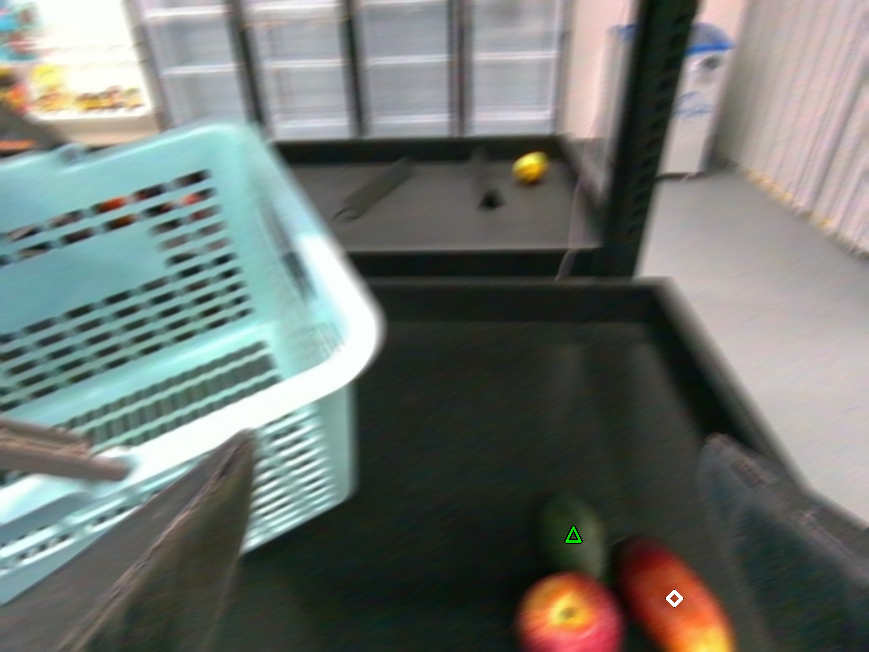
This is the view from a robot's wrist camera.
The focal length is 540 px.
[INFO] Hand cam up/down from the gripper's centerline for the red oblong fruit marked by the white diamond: Down
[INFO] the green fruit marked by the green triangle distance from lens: 488mm
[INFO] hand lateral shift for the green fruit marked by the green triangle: 117mm right
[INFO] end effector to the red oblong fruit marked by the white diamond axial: 192mm
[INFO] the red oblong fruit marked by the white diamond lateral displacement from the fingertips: 184mm right
